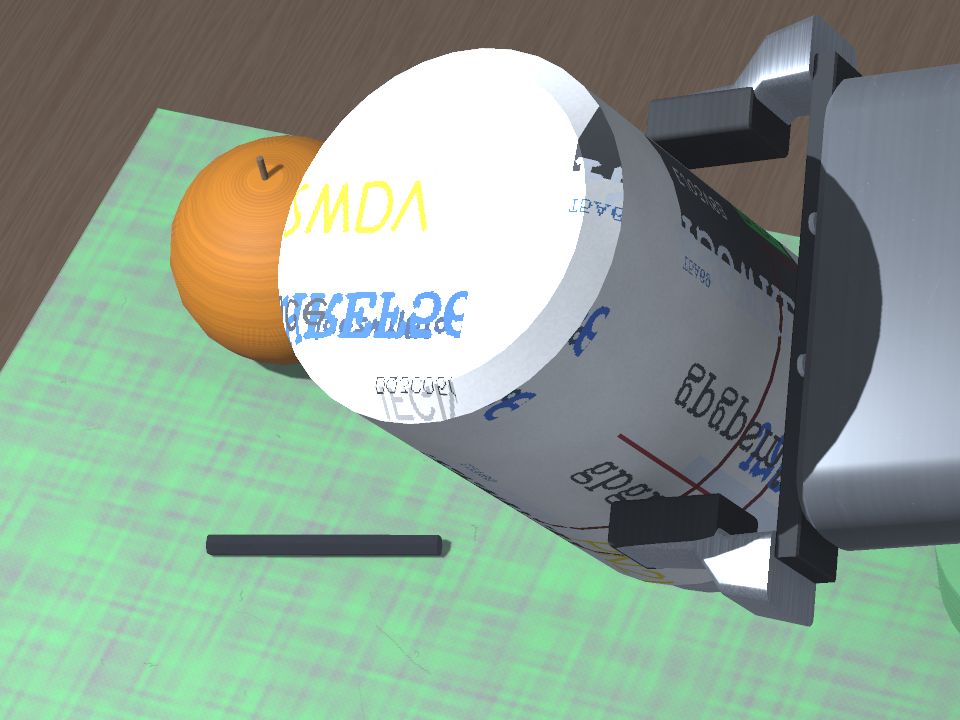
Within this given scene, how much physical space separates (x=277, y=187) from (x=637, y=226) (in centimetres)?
53.4

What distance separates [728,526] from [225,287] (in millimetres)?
516

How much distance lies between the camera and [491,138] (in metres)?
0.873

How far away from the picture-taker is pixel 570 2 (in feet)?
8.500

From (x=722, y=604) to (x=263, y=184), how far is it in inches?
8.60

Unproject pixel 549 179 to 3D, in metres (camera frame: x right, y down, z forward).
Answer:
(0.015, -0.039, 0.861)

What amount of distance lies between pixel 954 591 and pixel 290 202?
0.884 feet

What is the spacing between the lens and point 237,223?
4.529 ft

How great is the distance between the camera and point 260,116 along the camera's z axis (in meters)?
2.567

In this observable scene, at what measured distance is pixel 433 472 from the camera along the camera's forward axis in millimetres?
1389

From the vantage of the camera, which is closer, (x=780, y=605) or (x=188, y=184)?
(x=780, y=605)

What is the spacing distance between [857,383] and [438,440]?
0.093 metres

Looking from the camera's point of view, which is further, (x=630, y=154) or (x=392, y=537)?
(x=392, y=537)

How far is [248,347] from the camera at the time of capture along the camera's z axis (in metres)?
1.398

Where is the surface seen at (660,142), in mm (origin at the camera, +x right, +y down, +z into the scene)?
(42, -51, 932)

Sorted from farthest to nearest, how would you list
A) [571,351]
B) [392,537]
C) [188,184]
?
[188,184] > [392,537] > [571,351]

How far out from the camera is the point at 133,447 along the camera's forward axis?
141.8cm

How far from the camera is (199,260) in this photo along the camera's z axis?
1387 mm

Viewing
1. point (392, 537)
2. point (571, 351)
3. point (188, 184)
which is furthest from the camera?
point (188, 184)

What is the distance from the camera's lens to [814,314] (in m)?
0.884

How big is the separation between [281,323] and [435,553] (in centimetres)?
9.8

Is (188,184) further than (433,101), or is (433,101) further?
(188,184)

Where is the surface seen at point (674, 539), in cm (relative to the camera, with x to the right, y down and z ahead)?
(4.4, 4.0, 89.1)
